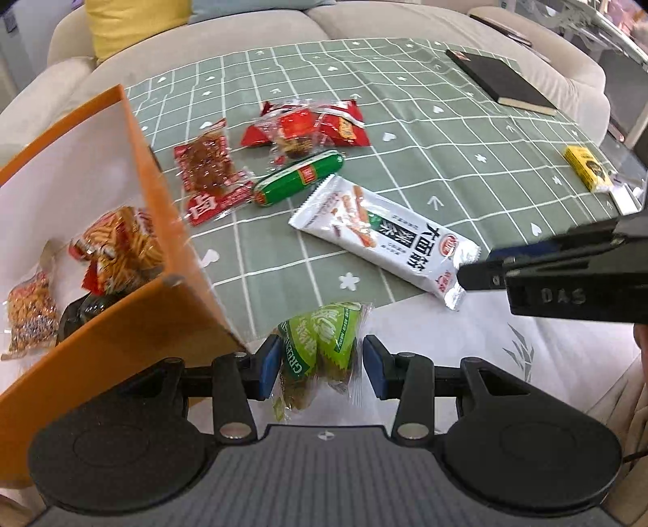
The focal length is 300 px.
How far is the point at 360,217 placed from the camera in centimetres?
22.4

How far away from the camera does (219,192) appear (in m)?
0.24

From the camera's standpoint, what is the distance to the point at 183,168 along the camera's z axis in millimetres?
267

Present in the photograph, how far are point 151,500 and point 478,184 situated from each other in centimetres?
31.4

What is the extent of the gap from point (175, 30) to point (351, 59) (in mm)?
622

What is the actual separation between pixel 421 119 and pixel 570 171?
0.716 ft

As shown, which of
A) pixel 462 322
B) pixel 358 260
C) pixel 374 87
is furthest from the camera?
pixel 374 87

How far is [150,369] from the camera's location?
0.274 ft

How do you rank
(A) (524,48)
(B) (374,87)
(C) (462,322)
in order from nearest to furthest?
1. (C) (462,322)
2. (B) (374,87)
3. (A) (524,48)

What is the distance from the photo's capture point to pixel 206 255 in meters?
0.22

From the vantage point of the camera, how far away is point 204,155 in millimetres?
264

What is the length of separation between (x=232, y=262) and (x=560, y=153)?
435 millimetres

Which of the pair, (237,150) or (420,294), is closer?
(420,294)

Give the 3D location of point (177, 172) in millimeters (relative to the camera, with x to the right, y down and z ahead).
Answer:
(-151, -101, 272)

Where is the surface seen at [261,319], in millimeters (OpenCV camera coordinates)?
(-43, 32, 195)

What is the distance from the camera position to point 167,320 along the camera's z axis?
0.304 feet

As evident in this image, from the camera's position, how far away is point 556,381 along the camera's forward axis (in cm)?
16.6

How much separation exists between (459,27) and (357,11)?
0.29 metres

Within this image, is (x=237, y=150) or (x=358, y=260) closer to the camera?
(x=358, y=260)

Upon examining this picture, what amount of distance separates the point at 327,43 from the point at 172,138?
1.229 feet

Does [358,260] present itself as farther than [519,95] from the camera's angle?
No

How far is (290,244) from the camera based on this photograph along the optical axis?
0.23m

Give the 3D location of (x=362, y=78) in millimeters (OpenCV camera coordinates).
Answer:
(52, -274, 367)
